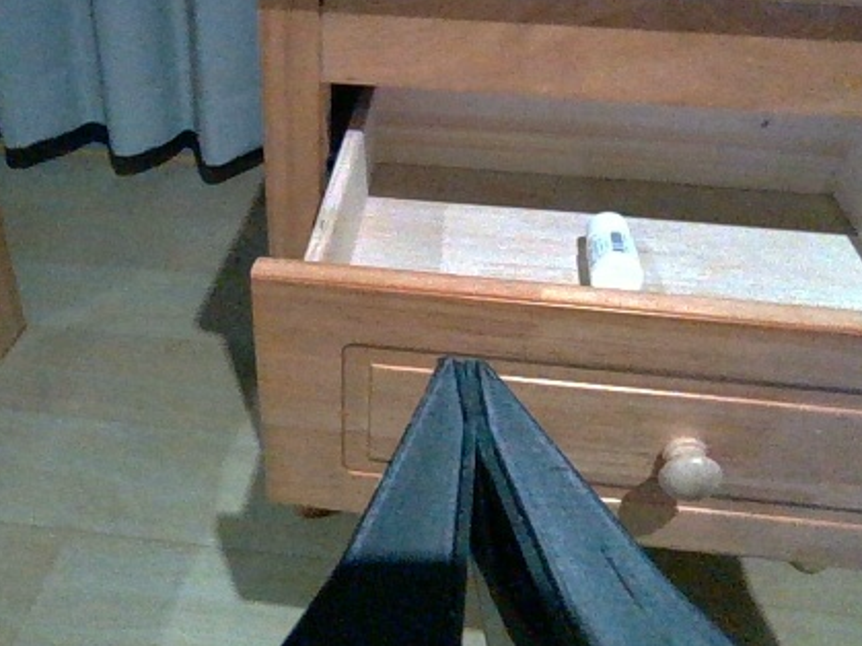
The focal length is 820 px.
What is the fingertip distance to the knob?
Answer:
The knob is 267 mm away.
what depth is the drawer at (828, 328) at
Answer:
Maybe 306 mm.
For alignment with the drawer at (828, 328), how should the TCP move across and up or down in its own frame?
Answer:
You'd move 159 mm right and 119 mm down.
